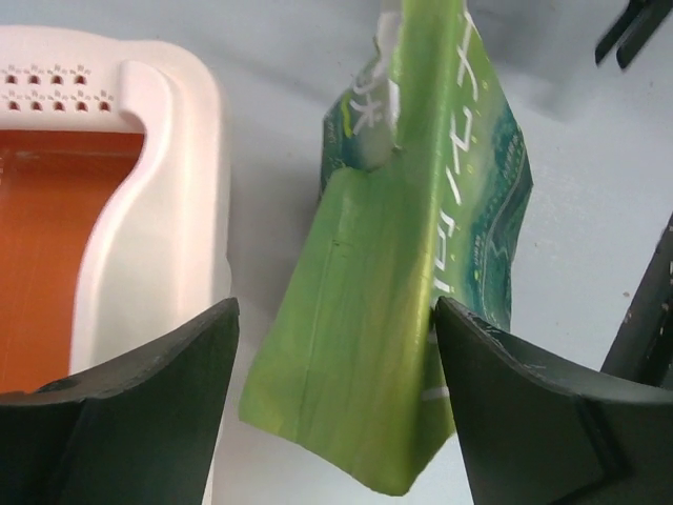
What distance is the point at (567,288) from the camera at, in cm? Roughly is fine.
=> Approx. 33 cm
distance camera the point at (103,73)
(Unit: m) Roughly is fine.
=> Approx. 0.25 m
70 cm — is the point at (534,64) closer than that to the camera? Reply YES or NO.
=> YES
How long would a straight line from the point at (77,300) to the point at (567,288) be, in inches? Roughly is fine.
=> Approx. 13 in
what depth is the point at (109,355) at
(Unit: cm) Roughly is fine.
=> Approx. 19 cm
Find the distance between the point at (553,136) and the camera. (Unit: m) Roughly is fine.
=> Approx. 0.34 m
